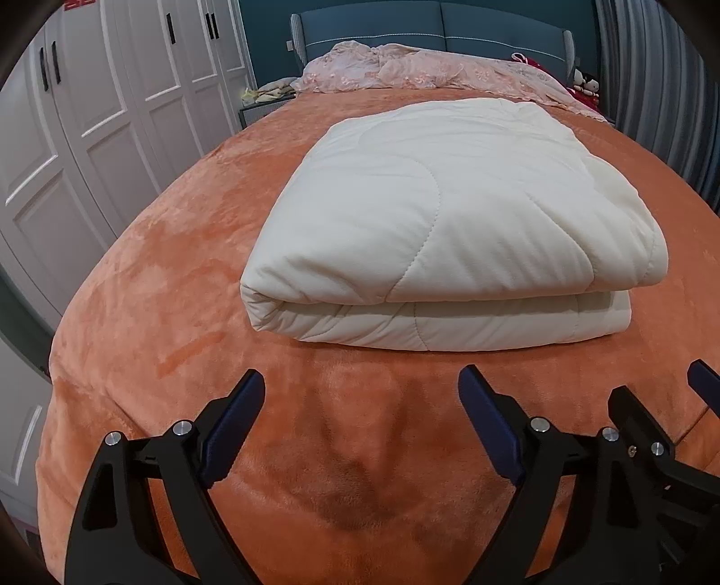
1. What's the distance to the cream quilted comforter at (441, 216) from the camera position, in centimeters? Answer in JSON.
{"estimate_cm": 11.3}
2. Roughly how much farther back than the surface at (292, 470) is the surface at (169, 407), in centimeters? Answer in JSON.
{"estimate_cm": 2.5}
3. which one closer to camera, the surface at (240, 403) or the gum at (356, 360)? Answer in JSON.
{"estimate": null}
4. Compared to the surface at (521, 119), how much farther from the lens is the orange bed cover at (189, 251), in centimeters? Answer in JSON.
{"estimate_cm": 9.6}
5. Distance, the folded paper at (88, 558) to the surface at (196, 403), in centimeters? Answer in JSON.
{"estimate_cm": null}
